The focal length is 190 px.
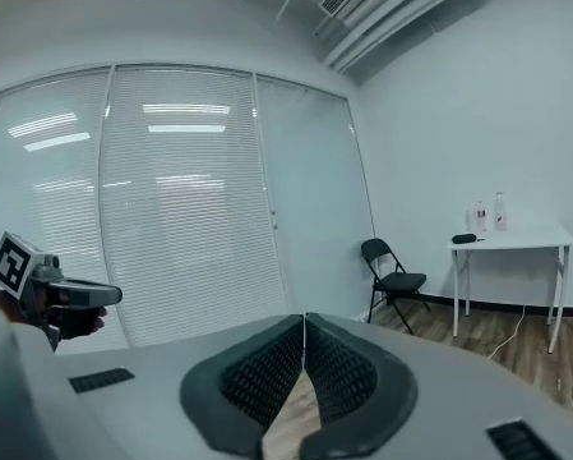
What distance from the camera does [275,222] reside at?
56.87 inches

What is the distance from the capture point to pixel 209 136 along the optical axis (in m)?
1.261

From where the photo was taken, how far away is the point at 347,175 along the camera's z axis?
1828 mm

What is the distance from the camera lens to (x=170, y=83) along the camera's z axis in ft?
3.683

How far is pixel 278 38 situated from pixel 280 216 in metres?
1.933

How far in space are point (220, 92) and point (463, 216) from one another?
2.305 metres

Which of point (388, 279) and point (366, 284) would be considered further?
point (366, 284)

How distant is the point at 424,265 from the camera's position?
5.616ft

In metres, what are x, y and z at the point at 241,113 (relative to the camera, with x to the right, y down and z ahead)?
(-0.368, -0.913, 1.368)

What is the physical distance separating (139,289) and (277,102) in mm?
1760

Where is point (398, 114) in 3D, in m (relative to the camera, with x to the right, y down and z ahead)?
(1.173, -1.225, 1.640)

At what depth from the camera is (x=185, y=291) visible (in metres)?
1.156

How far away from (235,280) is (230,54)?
1893 millimetres

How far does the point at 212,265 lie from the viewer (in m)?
1.243

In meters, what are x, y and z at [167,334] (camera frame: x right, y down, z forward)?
(-0.767, 0.667, 1.081)

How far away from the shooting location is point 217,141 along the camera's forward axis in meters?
1.285

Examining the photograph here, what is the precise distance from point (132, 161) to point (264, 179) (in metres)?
0.921

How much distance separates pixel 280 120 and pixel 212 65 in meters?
0.737

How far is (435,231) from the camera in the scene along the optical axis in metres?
1.550

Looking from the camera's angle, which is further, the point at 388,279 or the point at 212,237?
the point at 388,279

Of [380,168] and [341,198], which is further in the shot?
[380,168]
